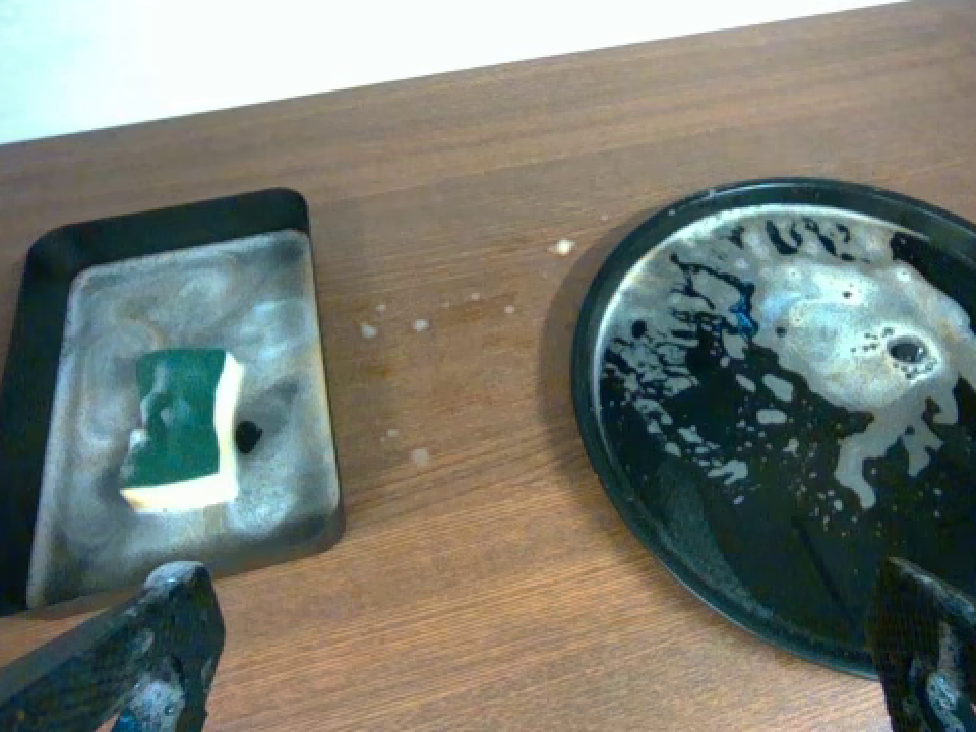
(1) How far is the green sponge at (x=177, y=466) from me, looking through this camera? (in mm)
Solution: 364
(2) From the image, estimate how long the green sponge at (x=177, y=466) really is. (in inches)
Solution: 4
